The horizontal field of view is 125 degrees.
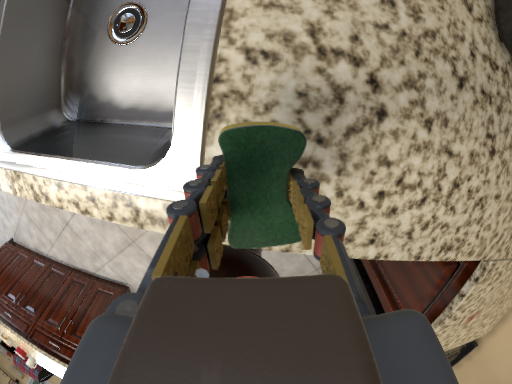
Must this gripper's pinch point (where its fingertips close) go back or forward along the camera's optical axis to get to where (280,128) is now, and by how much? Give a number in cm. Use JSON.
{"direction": "back", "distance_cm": 1.8}

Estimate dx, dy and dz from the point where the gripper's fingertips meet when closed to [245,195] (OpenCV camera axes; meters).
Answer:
(-0.010, 0.003, 0.001)

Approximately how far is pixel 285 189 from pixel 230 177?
1.56 inches

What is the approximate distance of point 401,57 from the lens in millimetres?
196

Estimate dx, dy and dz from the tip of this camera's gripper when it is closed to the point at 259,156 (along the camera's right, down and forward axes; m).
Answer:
(0.000, -0.023, -0.010)

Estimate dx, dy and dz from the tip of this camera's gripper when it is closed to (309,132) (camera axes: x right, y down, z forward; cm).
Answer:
(5.4, -6.2, 7.0)

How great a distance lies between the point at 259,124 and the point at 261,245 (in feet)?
0.314

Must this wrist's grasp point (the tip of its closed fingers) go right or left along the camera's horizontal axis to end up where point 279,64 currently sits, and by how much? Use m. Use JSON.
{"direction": "right", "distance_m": 0.021}

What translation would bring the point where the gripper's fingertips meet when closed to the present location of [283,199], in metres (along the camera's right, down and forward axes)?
(0.018, 0.006, 0.000)

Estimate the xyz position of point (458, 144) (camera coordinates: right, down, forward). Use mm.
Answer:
(279, -65, 234)

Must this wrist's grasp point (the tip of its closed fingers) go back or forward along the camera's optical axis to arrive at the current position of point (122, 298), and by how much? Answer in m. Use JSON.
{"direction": "back", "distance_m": 0.114}

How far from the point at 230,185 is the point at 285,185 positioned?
39mm

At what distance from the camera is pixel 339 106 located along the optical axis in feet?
0.741

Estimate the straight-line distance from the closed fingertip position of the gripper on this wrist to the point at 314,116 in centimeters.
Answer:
11.6

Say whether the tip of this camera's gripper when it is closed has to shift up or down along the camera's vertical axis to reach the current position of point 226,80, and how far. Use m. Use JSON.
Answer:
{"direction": "up", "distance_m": 0.111}

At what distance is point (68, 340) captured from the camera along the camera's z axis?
101.9 cm

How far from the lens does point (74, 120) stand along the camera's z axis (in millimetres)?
389

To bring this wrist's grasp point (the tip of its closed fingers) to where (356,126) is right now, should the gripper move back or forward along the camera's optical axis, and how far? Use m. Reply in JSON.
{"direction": "forward", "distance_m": 0.065}

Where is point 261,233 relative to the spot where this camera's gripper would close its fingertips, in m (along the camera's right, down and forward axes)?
(0.002, 0.034, 0.015)

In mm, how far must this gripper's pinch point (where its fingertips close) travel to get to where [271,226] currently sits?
32
